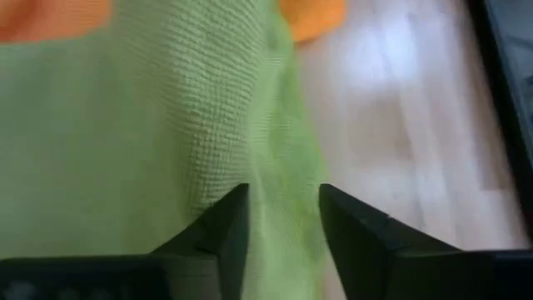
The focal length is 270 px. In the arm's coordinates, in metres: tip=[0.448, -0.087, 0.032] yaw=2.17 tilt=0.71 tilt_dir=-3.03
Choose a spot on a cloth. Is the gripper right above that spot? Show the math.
Cloth: pixel (279, 179)
Going straight down, the gripper lands at: (264, 201)
Gap right in the picture ~ 0.009 m
Gap up in the picture ~ 0.012 m
Picture right, in the arm's axes = (cos(yaw), sin(yaw)) = (cos(2.17), sin(2.17)) = (-0.564, 0.826)
Picture up, in the arm's axes = (-sin(yaw), cos(yaw)) = (-0.826, -0.564)
Move = gap right * picture right + gap up * picture up = 0.009 * (-0.564, 0.826) + 0.012 * (-0.826, -0.564) = (-0.015, 0.001) m
Target = tip + move = (0.448, -0.087) + (-0.015, 0.001) = (0.433, -0.086) m
Distance to move = sqrt((-0.015)**2 + 0.001**2) = 0.015 m
Lined up (within 0.02 m)? 0.015 < 0.02, so yes
